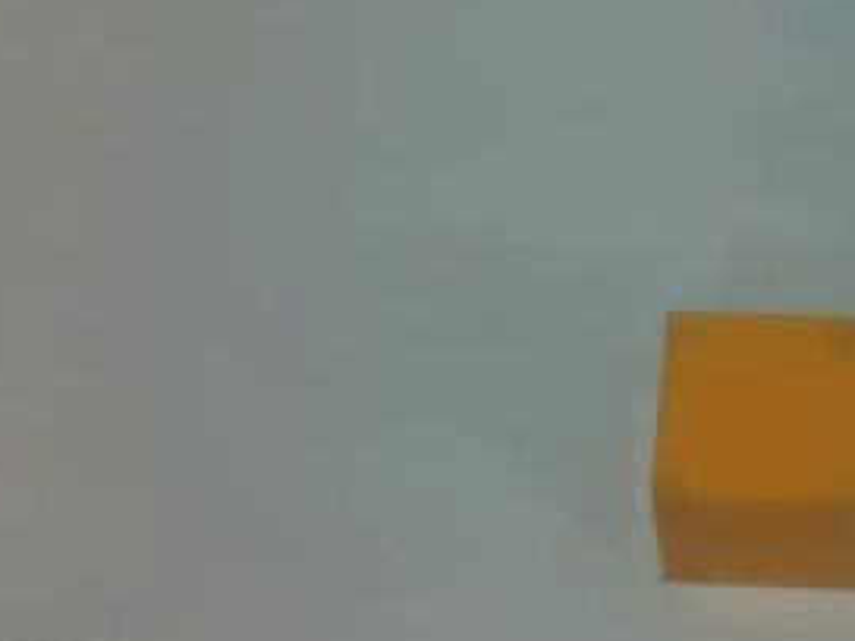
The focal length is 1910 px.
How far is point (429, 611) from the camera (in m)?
0.381
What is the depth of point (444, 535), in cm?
39.0
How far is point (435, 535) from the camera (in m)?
0.390
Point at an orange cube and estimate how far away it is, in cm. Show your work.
Position in the image: (762, 447)
Edge pixels: (758, 586), (768, 316)
Size in pixels = √((768 − 758)² + (586 − 316)²) = 270 px
Real size ≈ 5.4 cm
Depth = focal length × real size ÷ size in pixels = 1910 × 5.4 ÷ 270 = 38.2 cm
